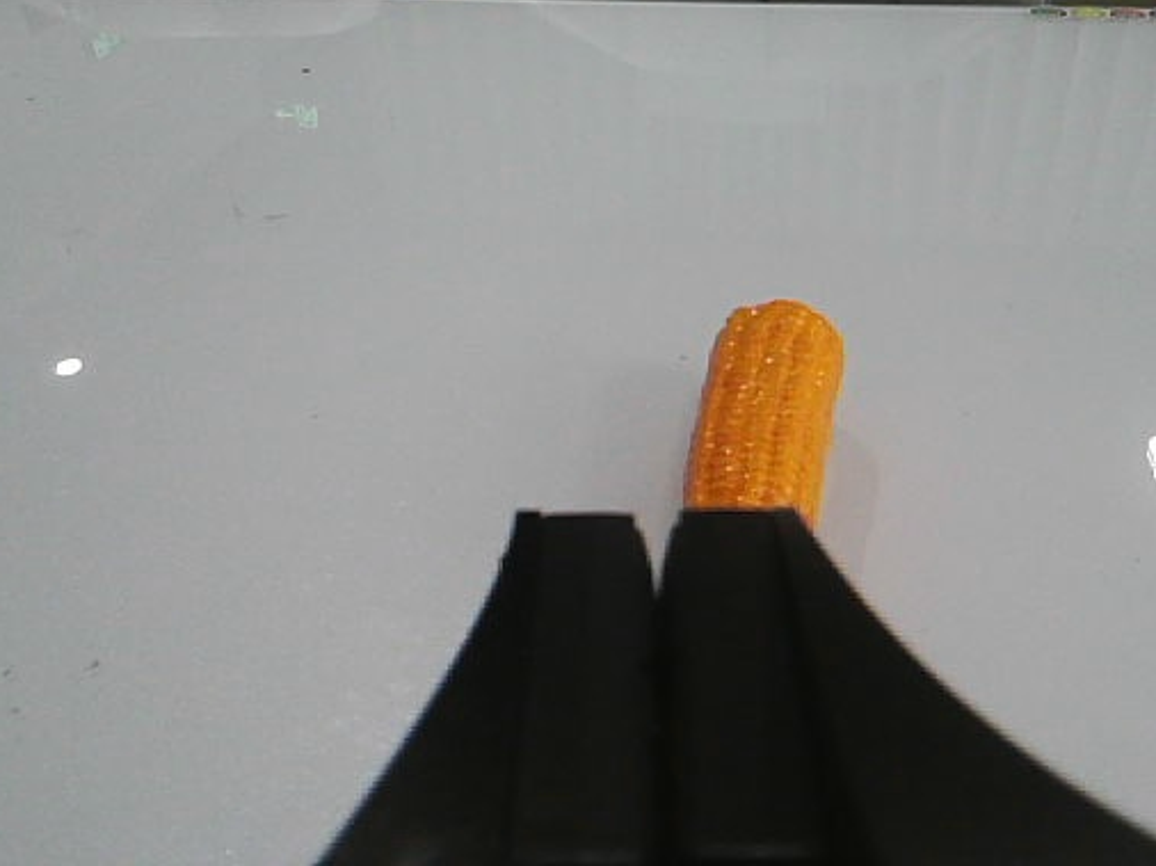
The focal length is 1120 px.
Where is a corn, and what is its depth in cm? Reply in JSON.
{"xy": [766, 419], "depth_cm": 34.4}
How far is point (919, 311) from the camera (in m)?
0.47
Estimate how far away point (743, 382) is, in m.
0.36
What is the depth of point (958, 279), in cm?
49.5
